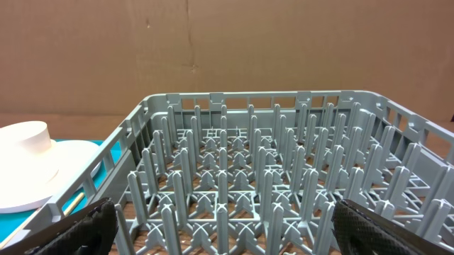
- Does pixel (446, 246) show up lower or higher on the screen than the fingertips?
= lower
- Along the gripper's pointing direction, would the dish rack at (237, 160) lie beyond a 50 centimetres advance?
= no
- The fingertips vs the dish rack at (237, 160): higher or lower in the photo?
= lower
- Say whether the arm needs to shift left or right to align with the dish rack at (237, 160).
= right
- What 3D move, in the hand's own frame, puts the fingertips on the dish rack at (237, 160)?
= right 2.0 centimetres, down 15.4 centimetres, forward 27.6 centimetres
